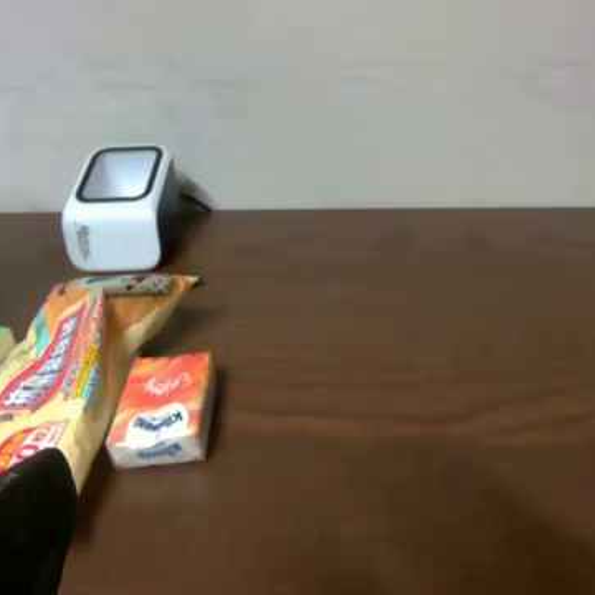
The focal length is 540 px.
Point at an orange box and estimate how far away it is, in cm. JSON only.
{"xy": [159, 432], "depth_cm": 29.3}
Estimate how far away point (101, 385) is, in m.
0.306
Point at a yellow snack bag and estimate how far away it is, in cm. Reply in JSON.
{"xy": [45, 405], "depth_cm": 29.6}
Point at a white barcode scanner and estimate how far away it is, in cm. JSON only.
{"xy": [121, 207], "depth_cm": 48.1}
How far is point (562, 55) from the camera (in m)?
0.519
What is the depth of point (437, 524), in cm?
26.6
